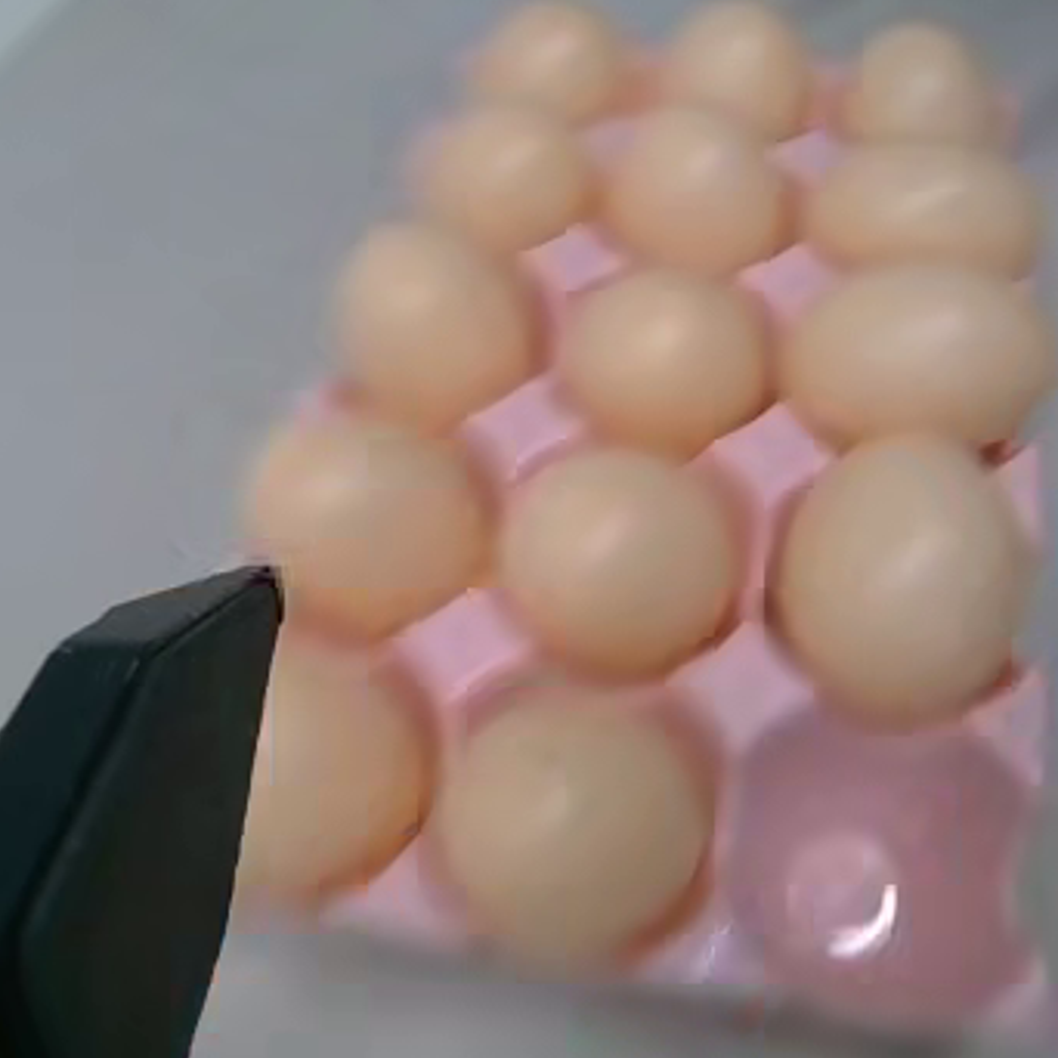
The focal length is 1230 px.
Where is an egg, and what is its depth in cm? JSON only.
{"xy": [907, 555], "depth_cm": 17.8}
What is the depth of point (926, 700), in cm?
17.7
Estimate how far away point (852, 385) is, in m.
0.200
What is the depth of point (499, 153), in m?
0.248
